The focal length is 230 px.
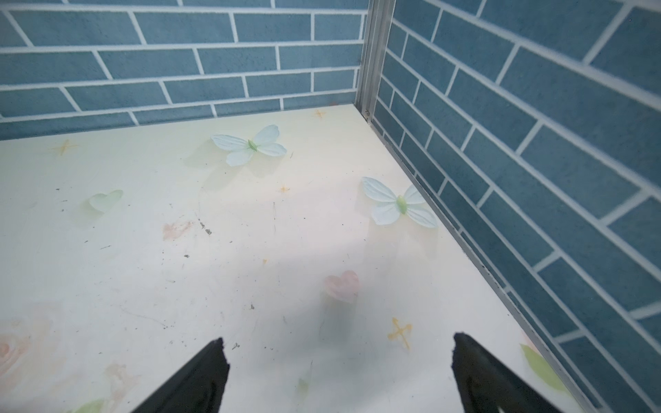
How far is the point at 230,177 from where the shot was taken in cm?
32.3

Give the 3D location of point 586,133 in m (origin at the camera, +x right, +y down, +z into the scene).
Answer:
(0.213, -0.064, 0.195)

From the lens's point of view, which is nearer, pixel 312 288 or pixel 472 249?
pixel 312 288

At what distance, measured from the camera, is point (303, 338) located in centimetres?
20.8

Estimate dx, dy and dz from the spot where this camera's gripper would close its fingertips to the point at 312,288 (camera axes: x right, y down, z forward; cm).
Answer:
(-2.1, 2.0, 14.1)

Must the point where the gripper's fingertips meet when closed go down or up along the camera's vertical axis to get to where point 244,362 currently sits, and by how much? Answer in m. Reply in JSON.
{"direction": "down", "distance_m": 0.064}

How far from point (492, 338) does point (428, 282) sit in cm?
7.1

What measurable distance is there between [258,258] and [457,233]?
0.287 metres

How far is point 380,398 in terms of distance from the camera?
187 mm

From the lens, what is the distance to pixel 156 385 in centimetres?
17.9

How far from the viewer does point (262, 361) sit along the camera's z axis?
19.4cm

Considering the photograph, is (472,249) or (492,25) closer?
(492,25)

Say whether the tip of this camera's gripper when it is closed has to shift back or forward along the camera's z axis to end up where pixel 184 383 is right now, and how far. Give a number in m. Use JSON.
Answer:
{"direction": "back", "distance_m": 0.025}

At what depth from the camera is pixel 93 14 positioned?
0.296 m

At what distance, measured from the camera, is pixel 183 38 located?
0.341m

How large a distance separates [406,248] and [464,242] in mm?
124

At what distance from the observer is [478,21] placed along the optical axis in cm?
26.0

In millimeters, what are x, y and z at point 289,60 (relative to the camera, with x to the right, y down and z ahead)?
(-77, -251, 408)

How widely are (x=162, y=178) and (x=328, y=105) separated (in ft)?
1.083

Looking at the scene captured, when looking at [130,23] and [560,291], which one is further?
[130,23]

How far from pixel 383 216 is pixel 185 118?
1.276ft

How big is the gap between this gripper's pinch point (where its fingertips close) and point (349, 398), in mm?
125

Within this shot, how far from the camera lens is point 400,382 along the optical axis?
19.4 centimetres

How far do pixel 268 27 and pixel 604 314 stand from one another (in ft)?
1.714

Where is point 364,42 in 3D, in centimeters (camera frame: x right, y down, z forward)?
(5.8, -29.4, 42.6)
